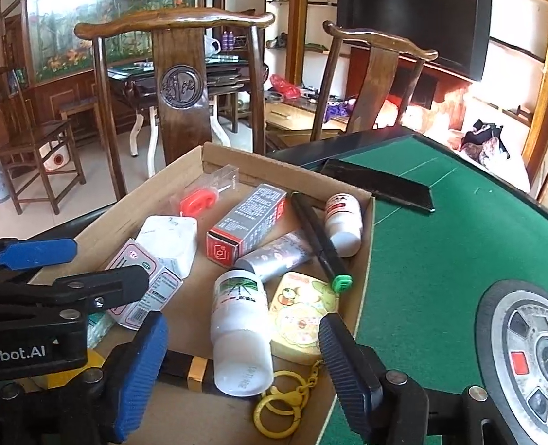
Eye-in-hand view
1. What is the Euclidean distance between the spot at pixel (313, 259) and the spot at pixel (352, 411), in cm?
about 18.6 cm
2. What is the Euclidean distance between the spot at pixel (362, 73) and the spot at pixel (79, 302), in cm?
about 270.3 cm
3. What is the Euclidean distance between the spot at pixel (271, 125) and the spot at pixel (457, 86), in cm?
about 164.7 cm
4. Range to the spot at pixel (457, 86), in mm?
about 1707 mm
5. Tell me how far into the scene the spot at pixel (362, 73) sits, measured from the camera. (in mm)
about 2293 mm
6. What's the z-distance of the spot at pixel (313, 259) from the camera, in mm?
about 257 mm
